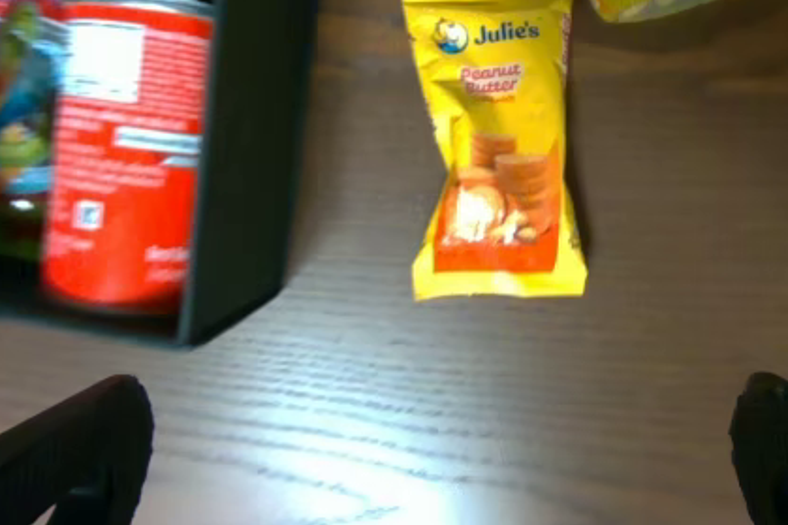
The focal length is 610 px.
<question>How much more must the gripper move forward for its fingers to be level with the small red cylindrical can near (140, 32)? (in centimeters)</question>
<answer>11.6 cm.</answer>
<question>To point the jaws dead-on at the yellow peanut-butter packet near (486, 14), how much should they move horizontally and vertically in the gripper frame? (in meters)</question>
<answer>0.018 m to the right; 0.040 m up.</answer>
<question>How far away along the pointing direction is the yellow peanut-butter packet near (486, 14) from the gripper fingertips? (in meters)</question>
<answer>0.159 m.</answer>
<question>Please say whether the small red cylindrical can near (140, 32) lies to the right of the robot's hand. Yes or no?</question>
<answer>No.</answer>
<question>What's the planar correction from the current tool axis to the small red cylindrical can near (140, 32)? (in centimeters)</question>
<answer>8.9 cm to the left; 4.0 cm up.</answer>
